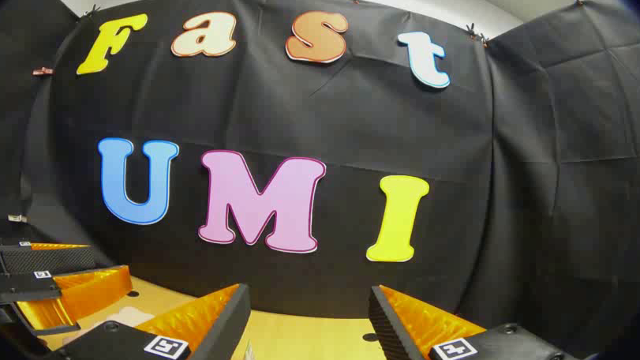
Depth of the surface at (391,63) from the viewer? No need to be exact. 76 cm
So how far is the surface at (240,278) from the surface at (481,144)? No need to be exact. 100 cm
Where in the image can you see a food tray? not in the image
